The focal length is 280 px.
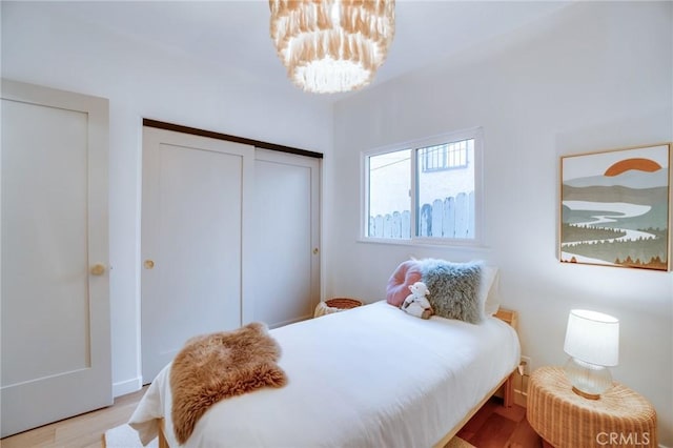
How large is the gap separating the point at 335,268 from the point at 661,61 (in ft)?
9.93

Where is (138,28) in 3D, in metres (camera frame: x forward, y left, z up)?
(2.11, 1.51, 1.48)

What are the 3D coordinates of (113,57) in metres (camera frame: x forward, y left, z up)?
(2.10, 1.69, 1.26)

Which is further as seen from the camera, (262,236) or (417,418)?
(262,236)

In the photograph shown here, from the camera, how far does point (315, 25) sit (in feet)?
3.62

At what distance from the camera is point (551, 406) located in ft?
4.70

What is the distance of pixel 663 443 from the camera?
1.51m

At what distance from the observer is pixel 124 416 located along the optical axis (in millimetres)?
1872

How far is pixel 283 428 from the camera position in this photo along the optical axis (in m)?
0.93

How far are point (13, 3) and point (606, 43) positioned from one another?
3724mm

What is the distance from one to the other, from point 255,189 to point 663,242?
302 cm

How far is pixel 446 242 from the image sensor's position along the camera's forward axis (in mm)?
2453

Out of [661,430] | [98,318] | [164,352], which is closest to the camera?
[661,430]

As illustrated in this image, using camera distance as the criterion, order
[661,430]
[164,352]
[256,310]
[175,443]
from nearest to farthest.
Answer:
1. [175,443]
2. [661,430]
3. [164,352]
4. [256,310]

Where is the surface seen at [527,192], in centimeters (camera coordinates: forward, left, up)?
(200, -137, 22)

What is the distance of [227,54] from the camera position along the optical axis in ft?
7.95

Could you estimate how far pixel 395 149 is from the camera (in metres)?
2.88

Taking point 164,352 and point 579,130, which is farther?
point 164,352

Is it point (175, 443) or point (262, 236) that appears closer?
point (175, 443)

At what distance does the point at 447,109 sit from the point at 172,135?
7.80 feet

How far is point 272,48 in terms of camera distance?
7.70 ft

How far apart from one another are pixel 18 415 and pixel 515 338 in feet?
10.5

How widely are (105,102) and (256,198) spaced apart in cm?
138
